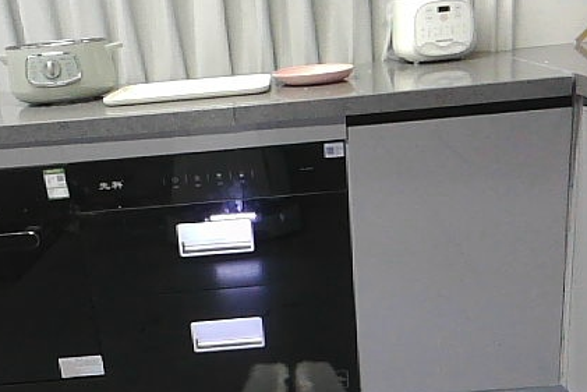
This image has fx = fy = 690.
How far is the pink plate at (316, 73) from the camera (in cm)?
161.6
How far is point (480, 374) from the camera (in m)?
1.639
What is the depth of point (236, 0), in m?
1.958
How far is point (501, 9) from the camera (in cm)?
192.8
